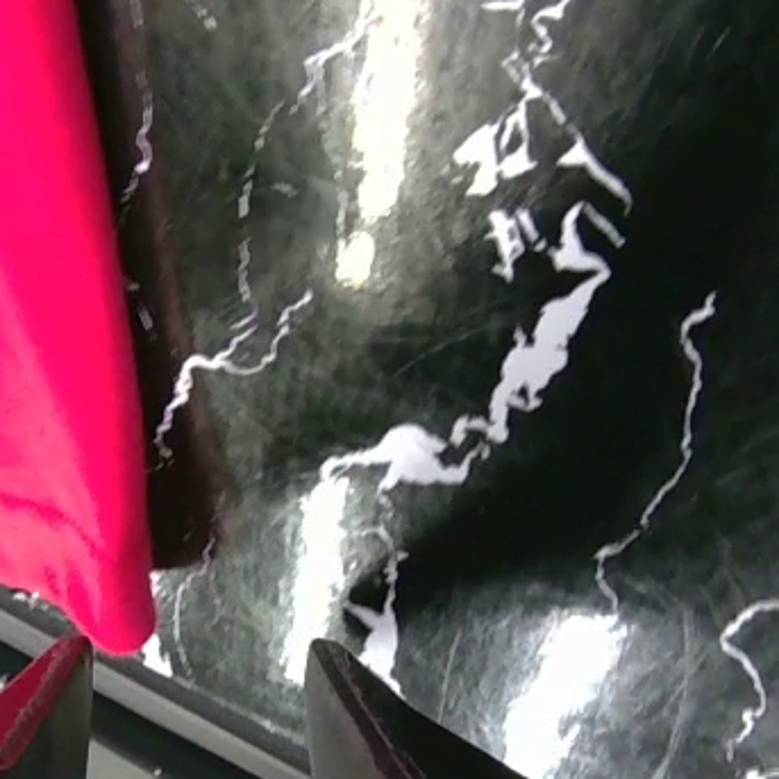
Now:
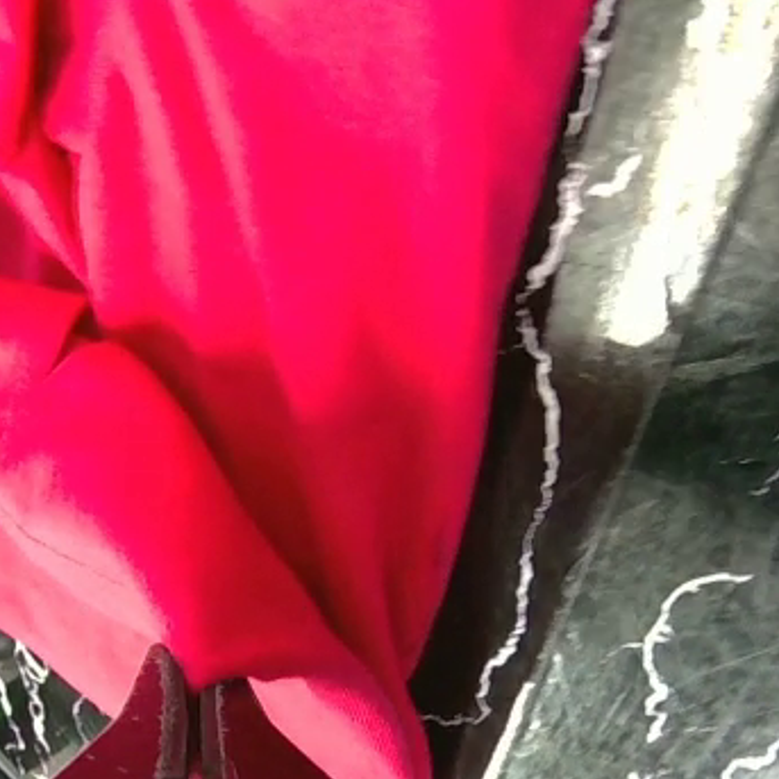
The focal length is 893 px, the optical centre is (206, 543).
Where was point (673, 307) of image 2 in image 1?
out of view
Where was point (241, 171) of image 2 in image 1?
out of view
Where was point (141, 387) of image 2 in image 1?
out of view
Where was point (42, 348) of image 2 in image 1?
out of view
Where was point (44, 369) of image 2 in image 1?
out of view
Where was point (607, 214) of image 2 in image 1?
out of view
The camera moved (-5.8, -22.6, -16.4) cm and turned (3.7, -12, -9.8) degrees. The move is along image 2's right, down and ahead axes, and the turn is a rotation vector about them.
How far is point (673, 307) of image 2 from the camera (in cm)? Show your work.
Match in image 1: out of view, so can't triangulate
Depth by eye: about 12.0 cm
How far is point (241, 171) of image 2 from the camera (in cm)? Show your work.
Match in image 1: out of view, so can't triangulate
Depth by eye: about 15.1 cm
